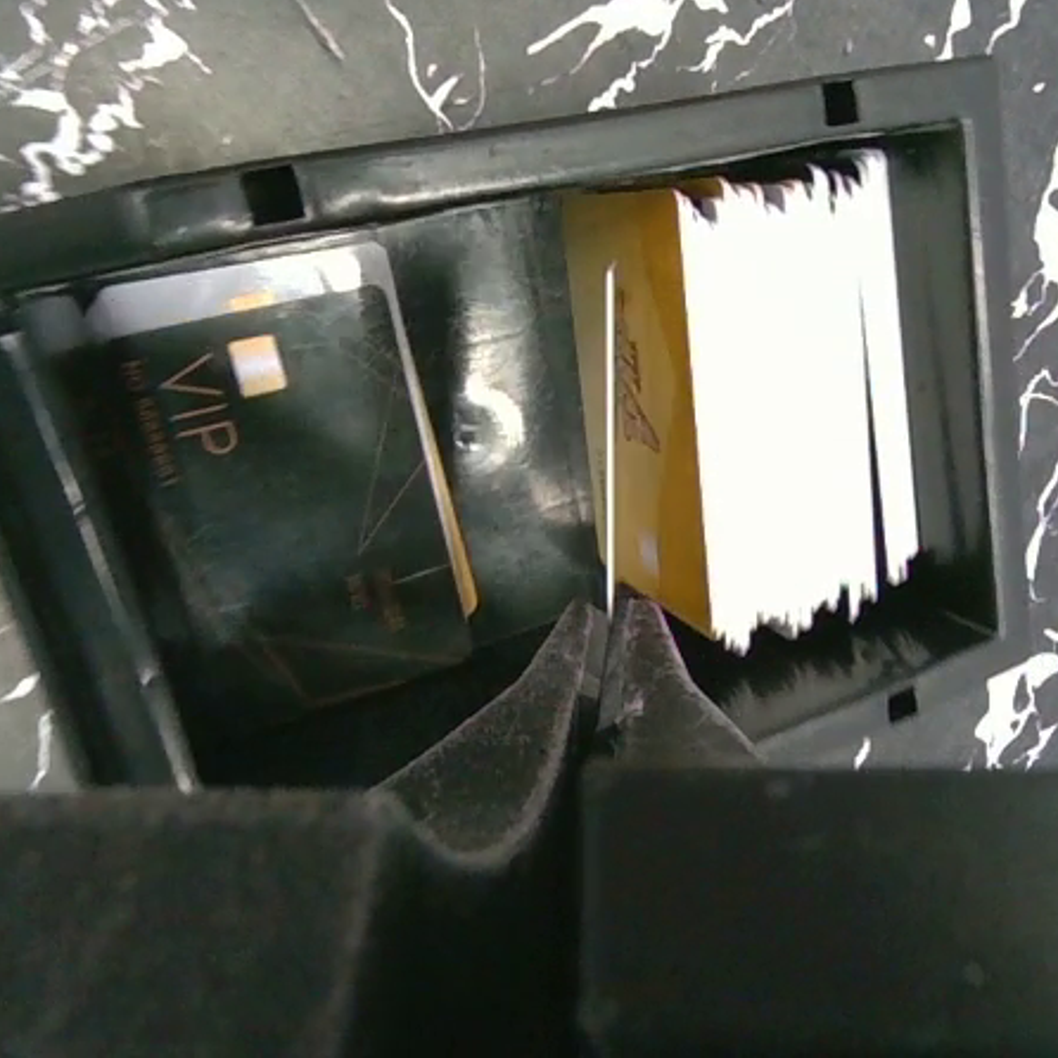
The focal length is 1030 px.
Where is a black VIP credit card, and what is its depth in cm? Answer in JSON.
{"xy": [259, 392], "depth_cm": 20.6}
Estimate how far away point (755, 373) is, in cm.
19.3
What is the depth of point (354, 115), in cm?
20.6
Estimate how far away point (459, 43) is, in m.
0.212
